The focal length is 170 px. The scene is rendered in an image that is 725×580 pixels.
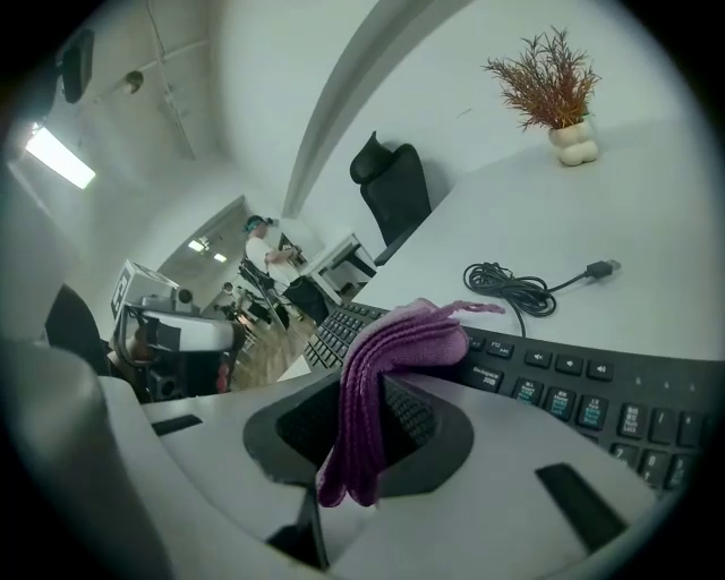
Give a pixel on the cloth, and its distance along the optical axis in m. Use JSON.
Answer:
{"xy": [390, 364], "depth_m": 0.097}

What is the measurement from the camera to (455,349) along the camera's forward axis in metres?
0.104

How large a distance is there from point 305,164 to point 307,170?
0.322ft

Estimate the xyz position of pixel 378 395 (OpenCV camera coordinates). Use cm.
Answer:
(1.0, 6.6, 9.3)

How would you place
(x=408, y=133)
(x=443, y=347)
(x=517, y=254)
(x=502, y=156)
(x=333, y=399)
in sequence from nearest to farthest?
1. (x=333, y=399)
2. (x=443, y=347)
3. (x=517, y=254)
4. (x=502, y=156)
5. (x=408, y=133)

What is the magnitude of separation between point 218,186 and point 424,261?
2.977m

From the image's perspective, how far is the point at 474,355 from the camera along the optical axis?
0.330 feet

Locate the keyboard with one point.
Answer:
(566, 390)

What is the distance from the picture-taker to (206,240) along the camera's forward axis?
334.1cm

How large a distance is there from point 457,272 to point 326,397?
20.8cm

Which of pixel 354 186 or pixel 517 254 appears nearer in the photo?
pixel 517 254

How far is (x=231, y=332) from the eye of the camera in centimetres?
11.3

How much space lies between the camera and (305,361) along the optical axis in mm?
277

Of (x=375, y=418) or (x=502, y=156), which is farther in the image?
(x=502, y=156)

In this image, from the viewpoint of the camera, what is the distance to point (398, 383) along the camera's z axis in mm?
82

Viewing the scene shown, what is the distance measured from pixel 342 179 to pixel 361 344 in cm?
136.8

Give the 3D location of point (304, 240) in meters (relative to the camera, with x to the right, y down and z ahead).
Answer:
(-0.976, -0.764, 2.743)

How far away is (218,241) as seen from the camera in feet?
11.368

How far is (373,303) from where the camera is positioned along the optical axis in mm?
294
